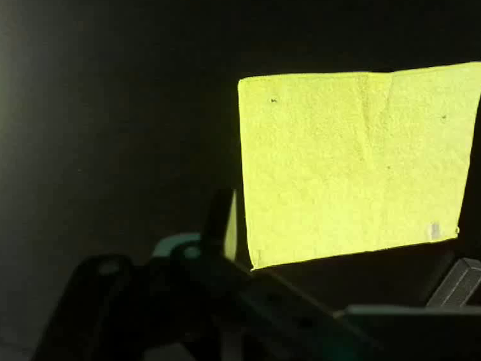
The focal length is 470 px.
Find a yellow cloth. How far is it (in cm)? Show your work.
Location: (354, 163)
Endpoints: (242, 173), (469, 158)
Apparent span = √((469 − 242)² + (173 − 158)²) = 227 px
Real span ≈ 36.3 cm
Distance from the camera = focal length × real span ÷ apparent span = 470 × 36.3 ÷ 227 = 75.2 cm
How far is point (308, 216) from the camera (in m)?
0.726
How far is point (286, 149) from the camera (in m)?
0.663
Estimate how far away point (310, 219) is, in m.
0.731
